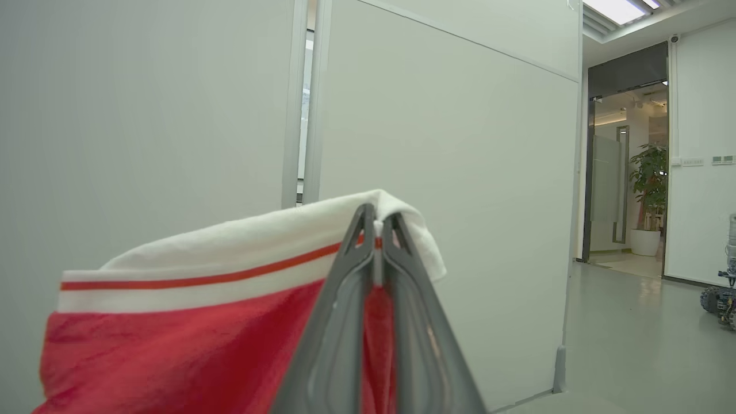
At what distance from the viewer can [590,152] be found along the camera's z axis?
3.436m

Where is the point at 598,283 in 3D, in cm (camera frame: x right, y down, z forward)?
(237.8, 87.1, 281.0)

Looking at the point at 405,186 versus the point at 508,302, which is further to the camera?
the point at 508,302

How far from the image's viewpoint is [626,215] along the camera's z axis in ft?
11.954

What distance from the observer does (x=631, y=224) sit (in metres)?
3.638

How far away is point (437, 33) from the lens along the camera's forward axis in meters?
0.765

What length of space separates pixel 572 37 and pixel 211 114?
1227 millimetres

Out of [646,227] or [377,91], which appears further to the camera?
[646,227]

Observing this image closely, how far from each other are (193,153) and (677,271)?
4.160 metres

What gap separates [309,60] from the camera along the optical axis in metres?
0.648

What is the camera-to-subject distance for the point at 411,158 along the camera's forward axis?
751mm

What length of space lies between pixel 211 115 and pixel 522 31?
3.149 ft

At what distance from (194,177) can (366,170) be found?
14.77 inches

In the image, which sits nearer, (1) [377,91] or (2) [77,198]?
(2) [77,198]

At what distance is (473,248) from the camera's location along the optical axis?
0.844 meters

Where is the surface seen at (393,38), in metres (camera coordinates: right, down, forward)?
(0.066, -0.411, 0.714)

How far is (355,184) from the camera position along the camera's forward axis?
69.1 cm
